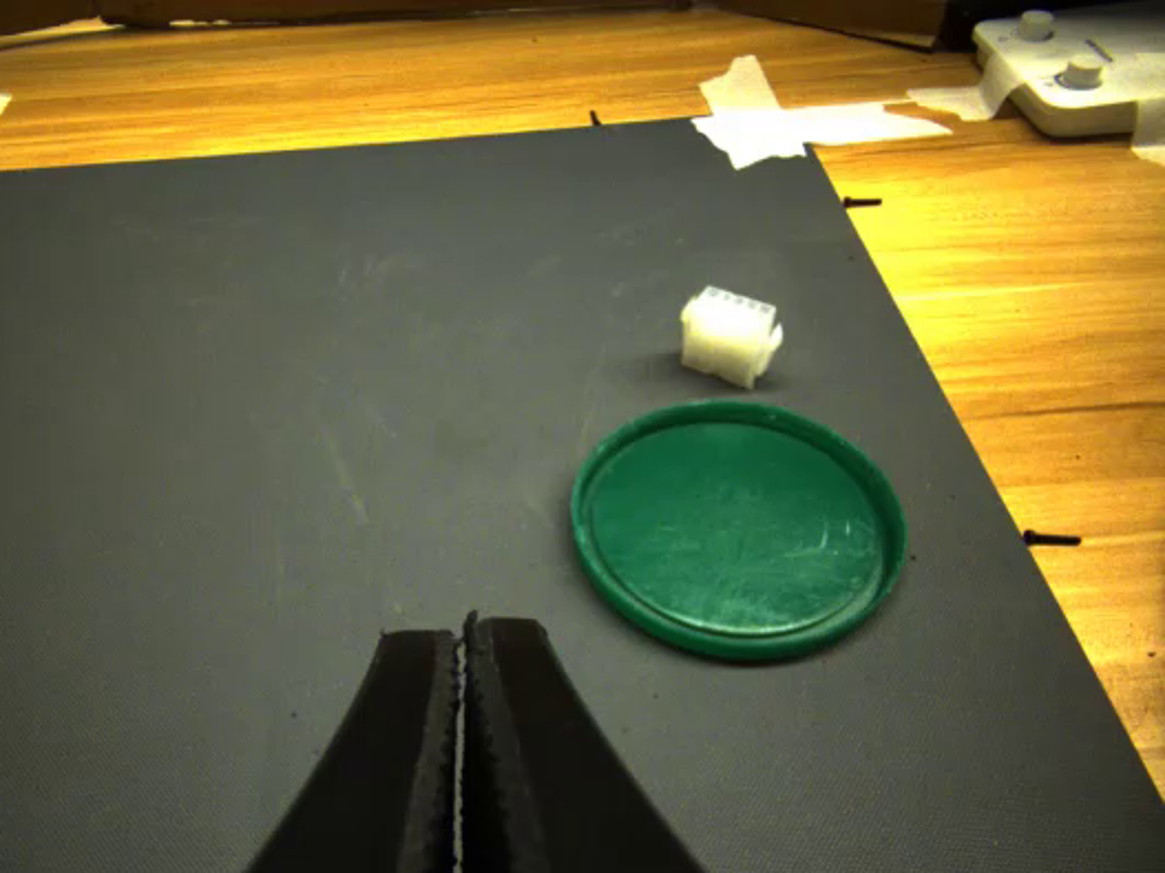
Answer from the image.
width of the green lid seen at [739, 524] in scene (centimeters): 8.0
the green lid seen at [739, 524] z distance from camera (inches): 13.2
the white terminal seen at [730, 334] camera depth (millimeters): 369
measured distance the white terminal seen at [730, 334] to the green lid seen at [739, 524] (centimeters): 6.3
